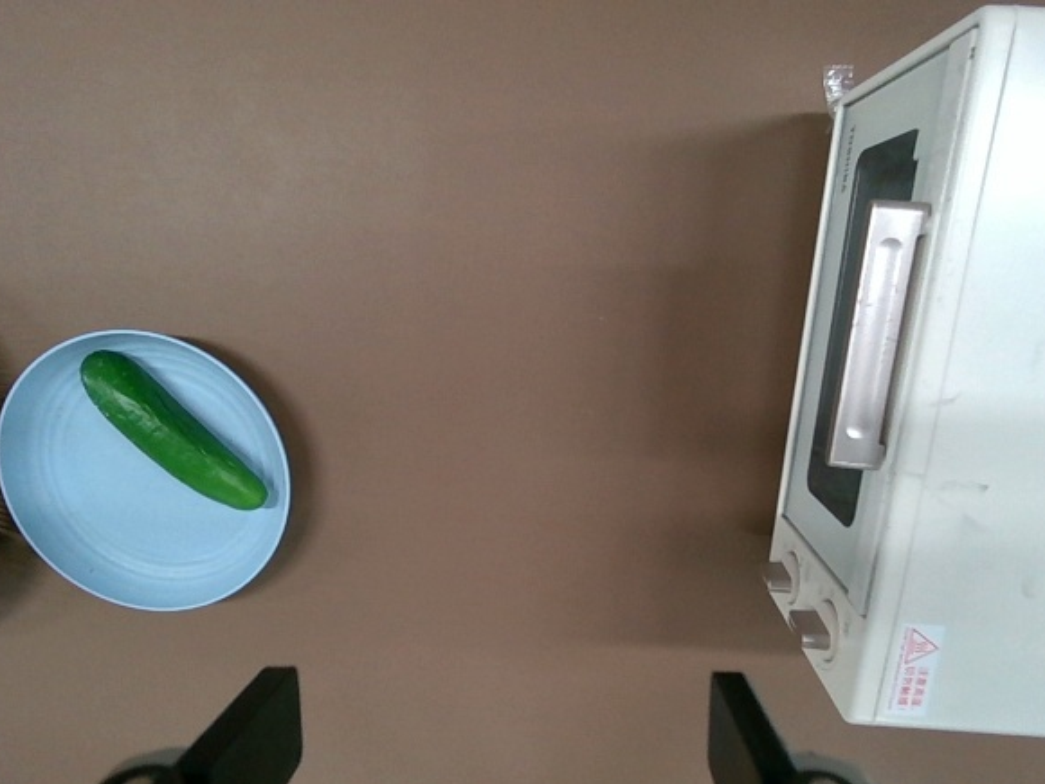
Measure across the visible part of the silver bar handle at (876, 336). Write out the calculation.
Real span ≈ 13.1 cm
Edge pixels: (852, 467), (901, 203)
Apparent span = √((901 - 852)² + (467 - 203)²) = 269 px
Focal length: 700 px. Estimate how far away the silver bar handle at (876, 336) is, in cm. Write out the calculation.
Distance from the camera = focal length · real span / apparent span = 700 · 13.1 / 269 = 34.1 cm
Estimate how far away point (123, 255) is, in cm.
52.0
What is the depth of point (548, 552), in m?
0.572
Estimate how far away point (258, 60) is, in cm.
49.0
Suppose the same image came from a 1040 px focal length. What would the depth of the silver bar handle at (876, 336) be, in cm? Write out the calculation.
Distance from the camera = focal length · real span / apparent span = 1040 · 13.1 / 269 = 50.6 cm
